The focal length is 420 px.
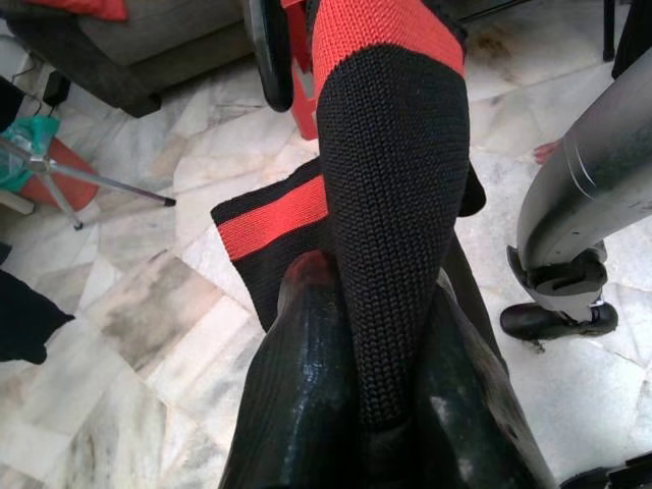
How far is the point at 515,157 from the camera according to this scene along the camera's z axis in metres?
0.94

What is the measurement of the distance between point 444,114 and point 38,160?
4.113 ft

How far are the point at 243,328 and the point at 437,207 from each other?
3.155ft

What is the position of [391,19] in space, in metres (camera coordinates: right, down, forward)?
(0.011, -0.038, 0.070)

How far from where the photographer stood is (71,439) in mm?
1011

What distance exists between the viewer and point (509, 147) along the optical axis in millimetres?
952

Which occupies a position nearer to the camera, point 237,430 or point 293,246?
point 237,430

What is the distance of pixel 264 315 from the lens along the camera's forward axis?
12.8 cm

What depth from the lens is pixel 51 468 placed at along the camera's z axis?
1.00m

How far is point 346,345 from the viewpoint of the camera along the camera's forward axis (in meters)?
0.06

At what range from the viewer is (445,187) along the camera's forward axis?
66 millimetres

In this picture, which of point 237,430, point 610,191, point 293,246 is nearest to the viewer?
point 237,430

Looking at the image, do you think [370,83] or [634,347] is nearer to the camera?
[370,83]

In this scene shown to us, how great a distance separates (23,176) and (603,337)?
1.53m

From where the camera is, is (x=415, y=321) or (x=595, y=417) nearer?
(x=415, y=321)

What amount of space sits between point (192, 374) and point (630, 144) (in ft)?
3.15

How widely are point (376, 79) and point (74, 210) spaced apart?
5.143ft

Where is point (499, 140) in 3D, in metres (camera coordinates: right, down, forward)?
(0.402, -0.240, 0.968)

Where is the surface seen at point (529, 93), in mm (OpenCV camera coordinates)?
(485, -361, 992)

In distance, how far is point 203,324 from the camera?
1018mm

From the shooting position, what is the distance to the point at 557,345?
2.423 ft

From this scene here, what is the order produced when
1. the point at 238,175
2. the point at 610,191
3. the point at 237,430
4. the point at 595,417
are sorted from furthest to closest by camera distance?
the point at 238,175
the point at 595,417
the point at 610,191
the point at 237,430

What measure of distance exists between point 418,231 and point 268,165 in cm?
114.4
